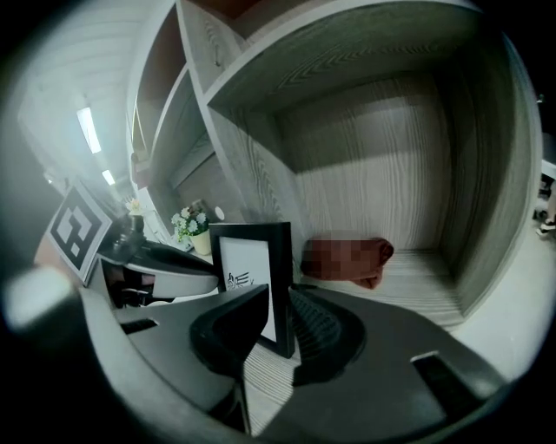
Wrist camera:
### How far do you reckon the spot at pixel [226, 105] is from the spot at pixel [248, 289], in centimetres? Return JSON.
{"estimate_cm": 17}

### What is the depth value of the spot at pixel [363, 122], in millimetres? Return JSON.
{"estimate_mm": 135}

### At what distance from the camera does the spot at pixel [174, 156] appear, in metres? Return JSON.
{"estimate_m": 0.30}

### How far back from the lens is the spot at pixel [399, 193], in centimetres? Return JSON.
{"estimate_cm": 15}

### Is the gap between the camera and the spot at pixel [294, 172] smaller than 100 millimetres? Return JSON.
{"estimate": false}

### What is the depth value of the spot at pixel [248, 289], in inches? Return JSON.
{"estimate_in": 4}

